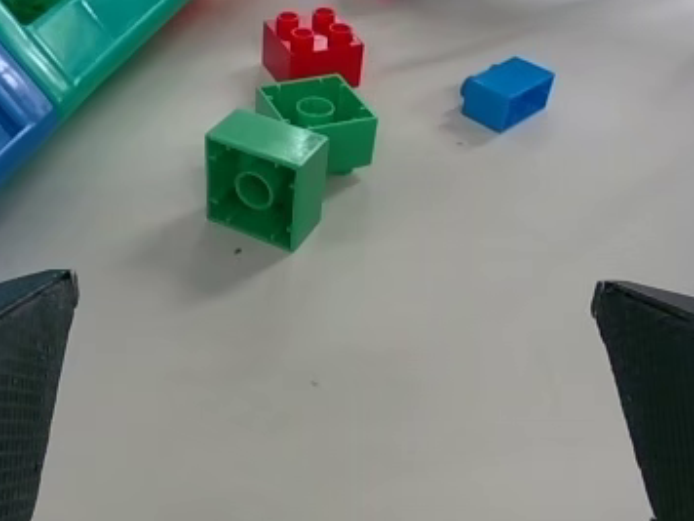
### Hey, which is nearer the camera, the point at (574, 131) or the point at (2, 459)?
The point at (2, 459).

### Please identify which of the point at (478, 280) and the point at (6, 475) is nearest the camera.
The point at (6, 475).

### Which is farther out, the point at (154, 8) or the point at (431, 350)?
The point at (154, 8).

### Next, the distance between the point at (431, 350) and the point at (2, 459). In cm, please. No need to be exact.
About 14 cm.

